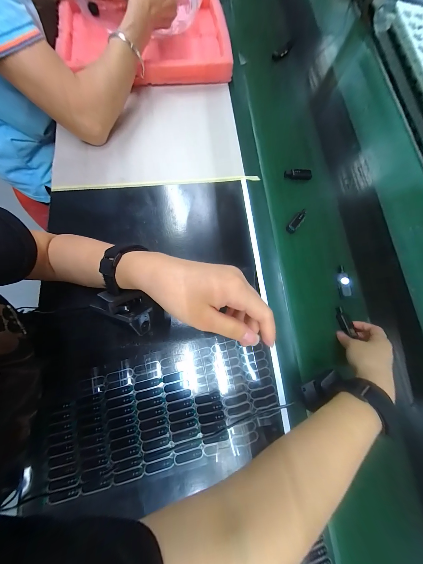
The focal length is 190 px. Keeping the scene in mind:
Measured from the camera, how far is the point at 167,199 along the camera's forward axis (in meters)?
0.351

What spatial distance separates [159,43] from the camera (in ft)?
1.374

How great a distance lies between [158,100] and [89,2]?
284 mm

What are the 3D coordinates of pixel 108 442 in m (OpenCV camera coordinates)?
(-0.143, 0.221, 0.257)

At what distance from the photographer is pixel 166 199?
1.151 ft

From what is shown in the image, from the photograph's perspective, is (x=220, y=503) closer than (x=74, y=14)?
Yes

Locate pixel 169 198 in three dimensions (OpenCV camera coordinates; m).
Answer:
(-0.079, -0.161, 0.352)

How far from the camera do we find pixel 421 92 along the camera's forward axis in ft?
1.552

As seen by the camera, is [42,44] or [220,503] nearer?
[220,503]

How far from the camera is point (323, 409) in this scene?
0.220m

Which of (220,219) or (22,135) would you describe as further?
(22,135)

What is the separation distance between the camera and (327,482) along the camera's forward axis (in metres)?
0.163

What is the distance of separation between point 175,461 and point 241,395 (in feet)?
0.417

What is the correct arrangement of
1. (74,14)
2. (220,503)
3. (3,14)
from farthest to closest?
(74,14) > (3,14) > (220,503)

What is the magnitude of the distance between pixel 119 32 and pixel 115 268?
17.28 inches

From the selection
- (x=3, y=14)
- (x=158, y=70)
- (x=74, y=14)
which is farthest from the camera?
(x=74, y=14)

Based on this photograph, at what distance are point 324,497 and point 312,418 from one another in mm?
66

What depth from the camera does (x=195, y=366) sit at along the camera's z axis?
0.288 metres

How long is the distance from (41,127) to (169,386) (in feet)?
1.991

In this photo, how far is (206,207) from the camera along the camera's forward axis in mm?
353

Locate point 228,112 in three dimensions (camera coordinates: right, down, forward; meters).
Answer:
(0.039, -0.374, 0.406)

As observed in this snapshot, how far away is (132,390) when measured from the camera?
0.273 m

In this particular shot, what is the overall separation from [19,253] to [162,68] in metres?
0.463
